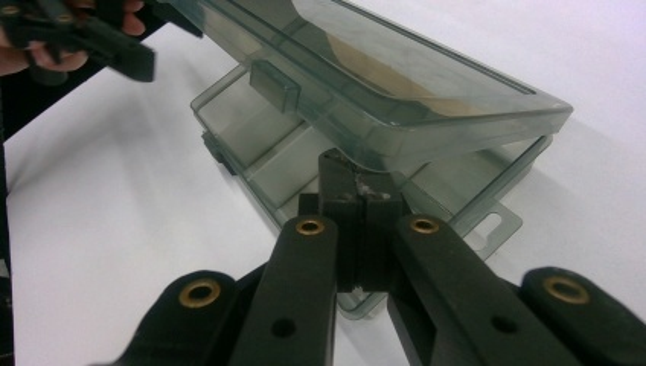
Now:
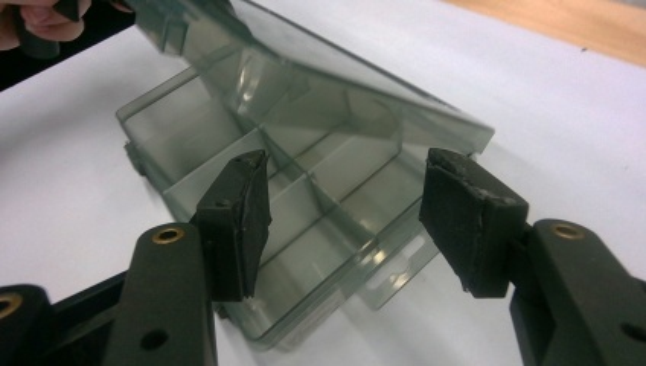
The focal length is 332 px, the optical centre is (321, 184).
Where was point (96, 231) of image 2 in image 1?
[183, 213]
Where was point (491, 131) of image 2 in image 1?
[563, 102]
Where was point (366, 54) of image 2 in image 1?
[422, 25]
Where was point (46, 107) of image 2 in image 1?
[119, 99]
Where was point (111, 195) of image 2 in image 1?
[191, 180]
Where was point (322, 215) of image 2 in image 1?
hidden
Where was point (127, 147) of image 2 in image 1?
[204, 136]
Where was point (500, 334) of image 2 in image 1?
hidden
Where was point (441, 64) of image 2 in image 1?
[505, 31]
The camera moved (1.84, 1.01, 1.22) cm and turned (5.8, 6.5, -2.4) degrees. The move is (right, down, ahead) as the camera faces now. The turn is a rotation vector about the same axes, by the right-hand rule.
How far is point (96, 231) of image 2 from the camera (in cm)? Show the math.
In image 1: (183, 213)
Lens distortion: small
Corrected for the turn = (183, 213) rotated by (-5.8, -6.5, 2.4) degrees = (132, 243)
Parallax in x = 132 − 96 = 36 px
Pixels from centre = 132 − 321 = -189 px
Depth = (focal length × move right − pixels from centre × move ahead) / parallax = (332 × 1.84 − (-189) × 1.22) / 36 = (610.88 − (-230.58)) / 36 = 841.46 / 36 = 23.4 cm
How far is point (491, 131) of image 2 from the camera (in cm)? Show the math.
In image 1: (563, 102)
Lens distortion: small
Corrected for the turn = (563, 102) rotated by (-5.8, -6.5, 2.4) degrees = (508, 150)
Parallax in y = 150 − 131 = 19 px
Pixels from centre = 150 − 184 = -34 px
Depth = (focal length × move down − pixels from centre × move ahead) / parallax = (332 × 1.01 − (-34) × 1.22) / 19 = (335.32 − (-41.48)) / 19 = 376.8 / 19 = 19.8 cm
